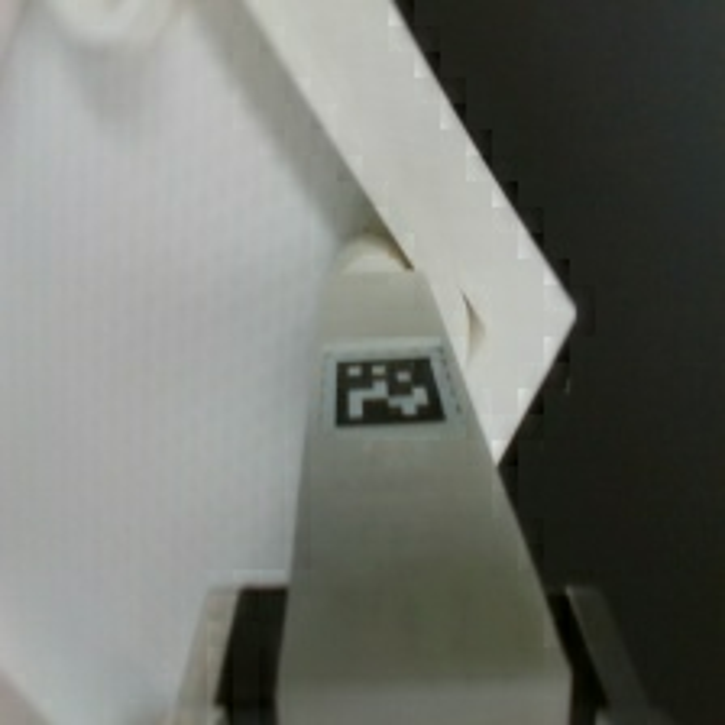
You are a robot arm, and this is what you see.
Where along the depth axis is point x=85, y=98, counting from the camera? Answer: 17.0 centimetres.
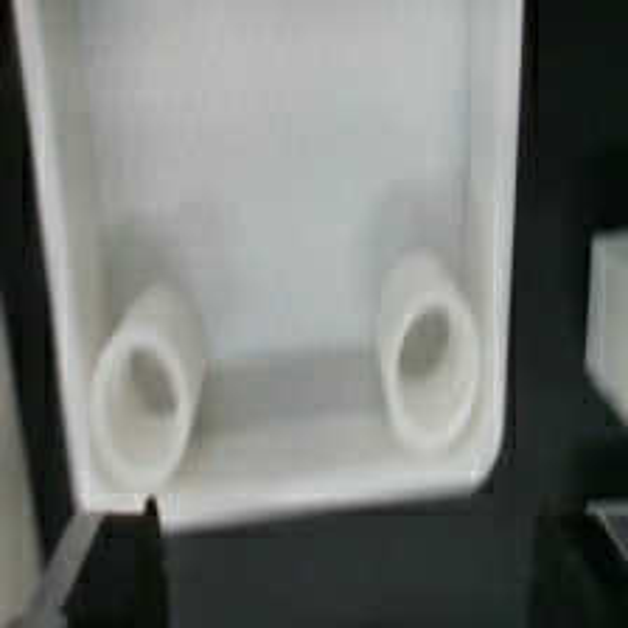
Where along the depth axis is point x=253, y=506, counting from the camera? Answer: 15.6 centimetres.
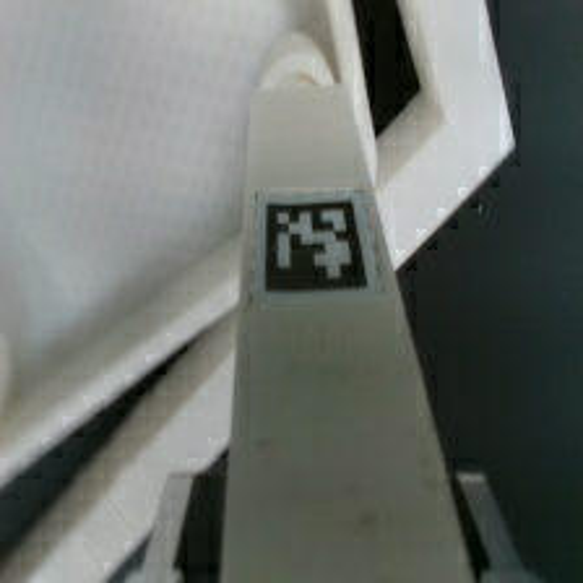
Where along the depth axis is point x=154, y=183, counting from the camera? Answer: 17.6 centimetres.
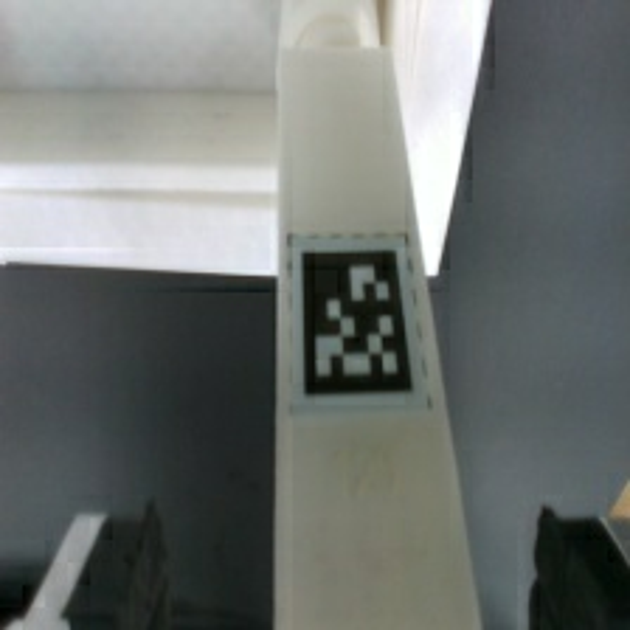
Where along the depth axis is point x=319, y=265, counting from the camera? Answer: 9.4 centimetres.
